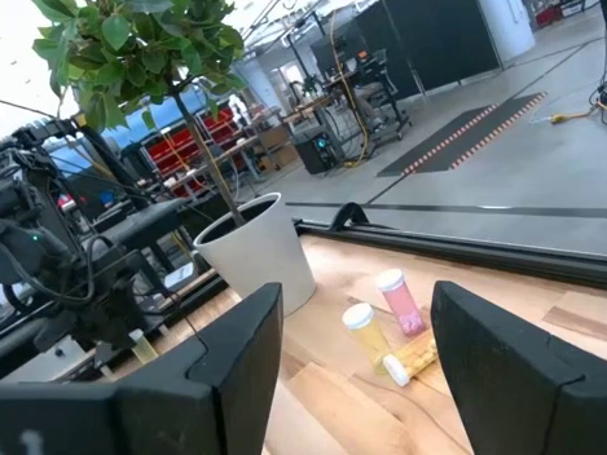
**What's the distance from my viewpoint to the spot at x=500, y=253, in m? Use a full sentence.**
From where the picture was taken, the spot at x=500, y=253 is about 0.408 m away.

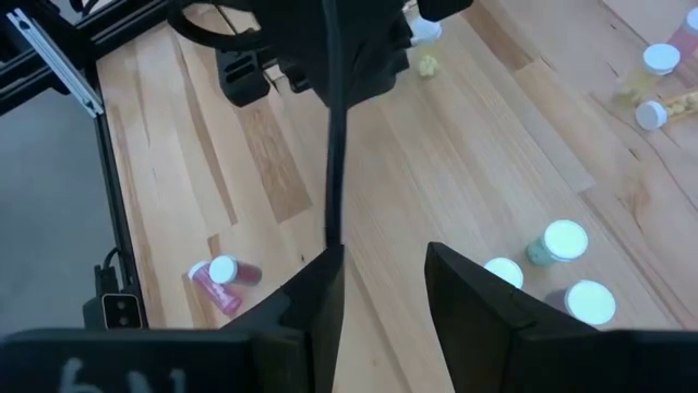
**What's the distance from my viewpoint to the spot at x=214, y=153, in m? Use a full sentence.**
From where the picture was taken, the spot at x=214, y=153 is about 0.453 m away.

